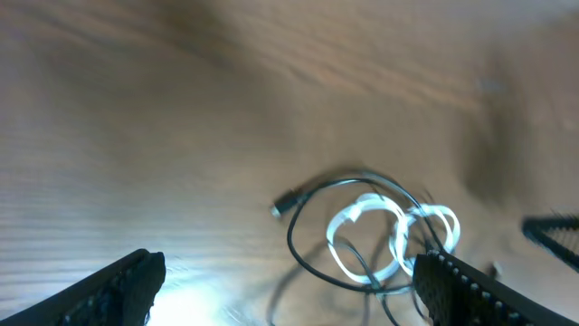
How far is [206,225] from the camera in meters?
0.249

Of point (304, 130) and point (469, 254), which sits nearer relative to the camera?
point (304, 130)

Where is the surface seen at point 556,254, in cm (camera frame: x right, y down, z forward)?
(26.3, 9.1, 28.9)

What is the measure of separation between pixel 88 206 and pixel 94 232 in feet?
0.065

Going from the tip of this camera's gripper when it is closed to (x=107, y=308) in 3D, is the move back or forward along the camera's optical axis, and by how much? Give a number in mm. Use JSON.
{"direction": "back", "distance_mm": 21}

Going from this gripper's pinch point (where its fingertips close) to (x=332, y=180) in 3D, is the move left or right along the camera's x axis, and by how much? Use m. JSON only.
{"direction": "right", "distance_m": 0.044}

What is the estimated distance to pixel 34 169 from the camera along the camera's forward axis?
199 millimetres

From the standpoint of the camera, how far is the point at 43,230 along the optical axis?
20.0cm

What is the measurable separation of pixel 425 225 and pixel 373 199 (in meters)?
0.095

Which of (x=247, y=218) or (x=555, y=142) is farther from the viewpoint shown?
(x=555, y=142)

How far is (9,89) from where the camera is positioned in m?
0.195

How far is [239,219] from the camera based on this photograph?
26.3 centimetres

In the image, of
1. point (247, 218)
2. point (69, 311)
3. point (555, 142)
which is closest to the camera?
point (69, 311)

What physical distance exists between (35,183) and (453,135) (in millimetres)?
456

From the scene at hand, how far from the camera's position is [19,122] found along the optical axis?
0.644 feet

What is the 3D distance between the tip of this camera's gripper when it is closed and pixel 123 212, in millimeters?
179

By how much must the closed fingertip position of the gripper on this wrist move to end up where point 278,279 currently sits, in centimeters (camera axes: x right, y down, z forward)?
(-1.2, 7.6, 18.2)

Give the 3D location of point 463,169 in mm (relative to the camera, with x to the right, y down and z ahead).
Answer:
(245, 9, 416)

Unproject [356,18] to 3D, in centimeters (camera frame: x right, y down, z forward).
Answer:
(7.5, -16.7, 33.7)

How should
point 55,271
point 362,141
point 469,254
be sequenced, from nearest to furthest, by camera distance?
point 55,271 < point 362,141 < point 469,254

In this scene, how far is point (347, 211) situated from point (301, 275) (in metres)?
0.083

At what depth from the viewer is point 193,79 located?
0.250 metres

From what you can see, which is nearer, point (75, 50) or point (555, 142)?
point (75, 50)

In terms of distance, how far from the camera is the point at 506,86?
0.479 meters

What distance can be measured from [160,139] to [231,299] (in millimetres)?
149

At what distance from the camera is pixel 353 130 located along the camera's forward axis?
32.7 centimetres

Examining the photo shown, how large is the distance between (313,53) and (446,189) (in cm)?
25.5
